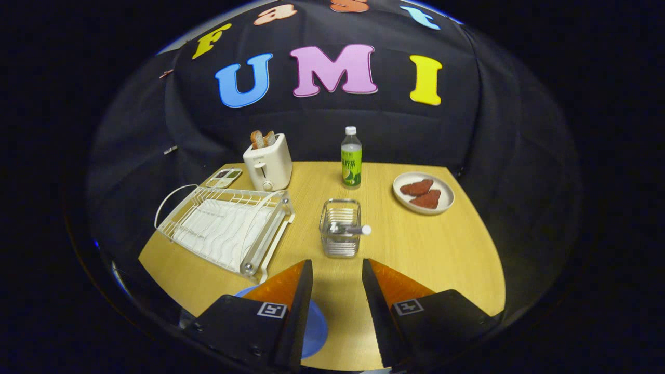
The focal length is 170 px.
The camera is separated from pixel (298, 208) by 47.5 cm.
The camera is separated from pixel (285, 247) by 36.1 cm.
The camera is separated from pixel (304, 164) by 69.5 cm.
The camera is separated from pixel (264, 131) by 69.6 cm.
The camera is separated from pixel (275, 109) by 62.5 cm.
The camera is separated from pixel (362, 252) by 33.6 cm.
